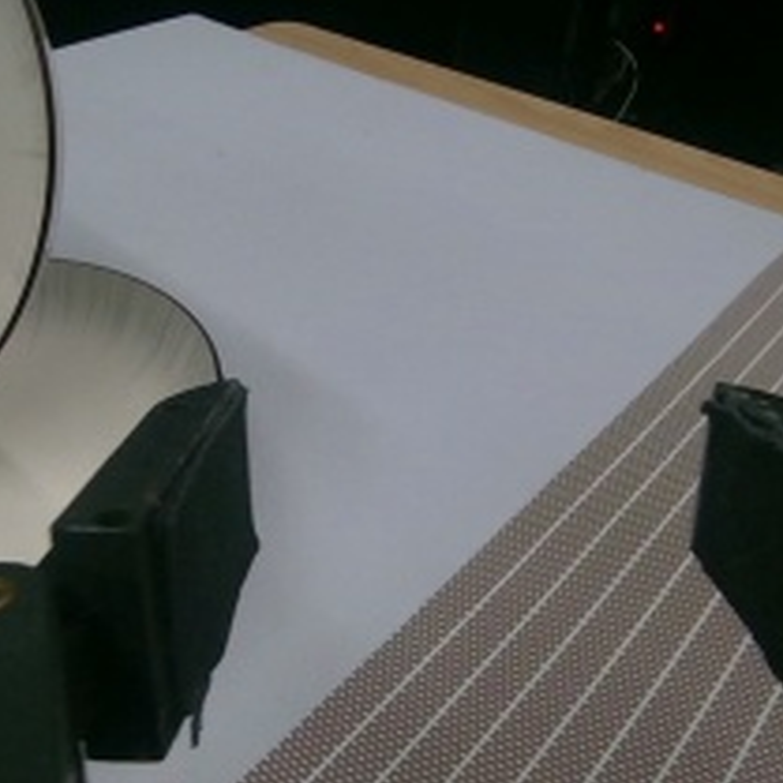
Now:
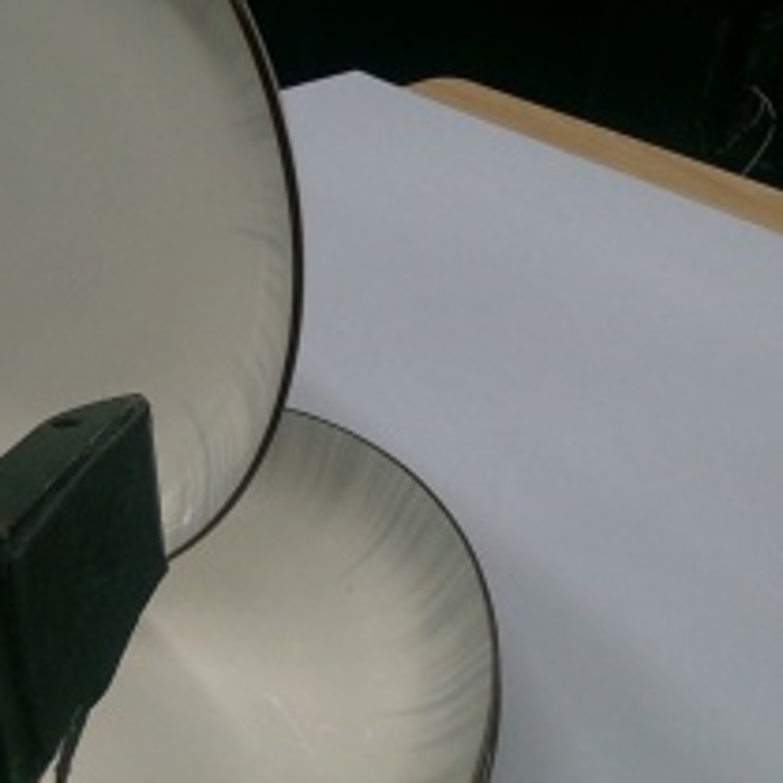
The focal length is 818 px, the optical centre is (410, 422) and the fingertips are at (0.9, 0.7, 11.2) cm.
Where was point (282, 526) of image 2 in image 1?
[76, 356]
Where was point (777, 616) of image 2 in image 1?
[519, 433]
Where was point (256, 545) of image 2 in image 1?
[52, 373]
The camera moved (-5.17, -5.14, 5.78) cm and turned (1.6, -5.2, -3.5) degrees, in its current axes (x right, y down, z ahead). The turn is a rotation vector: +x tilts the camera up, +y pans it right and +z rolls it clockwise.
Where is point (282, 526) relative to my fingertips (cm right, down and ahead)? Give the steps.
Match in image 1: (76, 356)
Lens distortion: small
With the camera's turn undone = (76, 356) rotated by (-1.6, 5.2, 3.5) degrees = (164, 363)
Disparity in y = 363 − 526 = -163 px
Pixels from centre = 363 − 422 = -59 px
Depth = (focal length × move down − pixels from centre × move ahead) / disparity = (818 × (-5.14) − (-59) × 5.78) / (-163) = (-4204.52 − (-341.02)) / (-163) = -3863.5 / (-163) = 23.7 cm
Right of the camera = (x − centre x) × depth / focal length = (282 − 410) × 23.7 / 818 = -3.7 cm
Down from the camera = (y − centre y) × depth / focal length = (526 − 422) × 23.7 / 818 = 3.0 cm
From the fingertips = (right, down, depth) − fingertips = (-3.7, 3.0, 23.7) − (0.9, 0.7, 11.2) = (-4.6, 2.3, 12.5) cm
Is that point where the fingertips would close? no
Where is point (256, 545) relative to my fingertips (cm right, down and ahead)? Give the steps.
Match in image 1: (52, 373)
Lens distortion: small
With the camera's turn undone = (52, 373) rotated by (-1.6, 5.2, 3.5) degrees = (141, 378)
Disparity in y = 378 − 545 = -167 px
Pixels from centre = 378 − 422 = -44 px
Depth = (focal length × move down − pixels from centre × move ahead) / disparity = (818 × (-5.14) − (-44) × 5.78) / (-167) = (-4204.52 − (-254.32)) / (-167) = -3950.2 / (-167) = 23.7 cm
Right of the camera = (x − centre x) × depth / focal length = (256 − 410) × 23.7 / 818 = -4.5 cm
Down from the camera = (y − centre y) × depth / focal length = (545 − 422) × 23.7 / 818 = 3.6 cm
From the fingertips = (right, down, depth) − fingertips = (-4.5, 3.6, 23.7) − (0.9, 0.7, 11.2) = (-5.4, 2.9, 12.5) cm
Is that point where the fingertips would close? no
